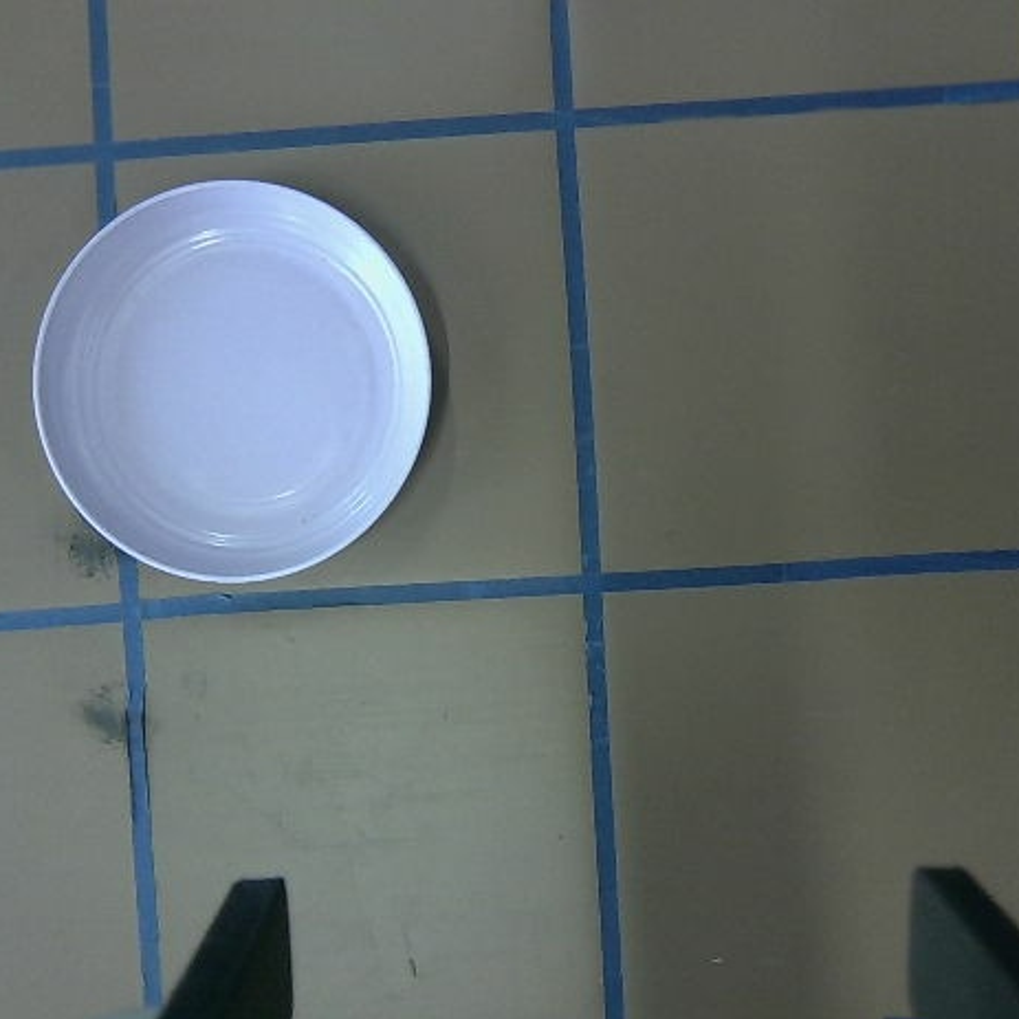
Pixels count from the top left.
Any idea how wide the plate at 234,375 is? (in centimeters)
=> 19.9cm or so.
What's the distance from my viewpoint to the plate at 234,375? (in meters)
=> 0.526m or so.
